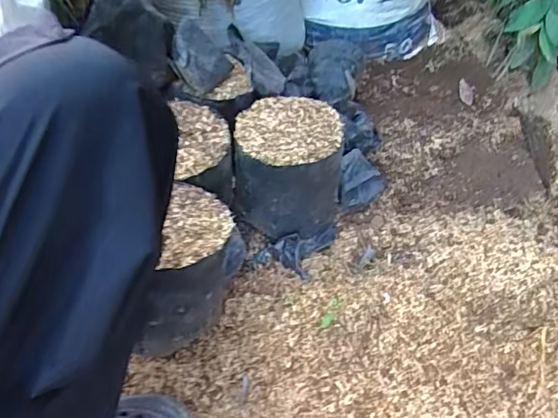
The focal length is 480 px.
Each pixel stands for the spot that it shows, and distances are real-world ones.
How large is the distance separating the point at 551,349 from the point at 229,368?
42.1cm

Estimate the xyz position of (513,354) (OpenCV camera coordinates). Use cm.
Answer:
(31.0, 19.4, 62.8)

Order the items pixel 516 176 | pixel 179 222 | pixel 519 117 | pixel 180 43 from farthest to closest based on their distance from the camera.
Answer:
pixel 519 117
pixel 516 176
pixel 180 43
pixel 179 222

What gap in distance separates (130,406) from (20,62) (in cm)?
39.2

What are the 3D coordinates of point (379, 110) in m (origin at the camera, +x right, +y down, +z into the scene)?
(0.243, -0.238, 1.175)

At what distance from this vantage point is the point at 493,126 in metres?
1.132

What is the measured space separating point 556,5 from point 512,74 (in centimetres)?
19.1

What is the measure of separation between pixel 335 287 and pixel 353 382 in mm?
132

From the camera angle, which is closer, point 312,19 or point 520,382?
point 520,382

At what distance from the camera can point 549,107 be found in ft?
3.874

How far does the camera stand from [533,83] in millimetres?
1207

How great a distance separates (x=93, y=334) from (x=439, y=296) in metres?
0.504

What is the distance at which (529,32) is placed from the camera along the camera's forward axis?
1.083m

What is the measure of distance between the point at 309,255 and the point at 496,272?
0.855 ft

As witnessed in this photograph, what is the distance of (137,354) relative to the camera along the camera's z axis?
23.69 inches

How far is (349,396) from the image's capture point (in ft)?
1.882

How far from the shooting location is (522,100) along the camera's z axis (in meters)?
1.209

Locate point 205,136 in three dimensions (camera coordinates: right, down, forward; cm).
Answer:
(-10.4, -10.1, 67.9)

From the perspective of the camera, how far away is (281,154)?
660 mm

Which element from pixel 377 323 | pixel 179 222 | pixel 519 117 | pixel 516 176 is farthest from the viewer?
pixel 519 117

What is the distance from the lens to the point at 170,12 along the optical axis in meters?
0.952

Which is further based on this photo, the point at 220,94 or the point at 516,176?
the point at 516,176

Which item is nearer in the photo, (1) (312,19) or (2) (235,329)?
(2) (235,329)
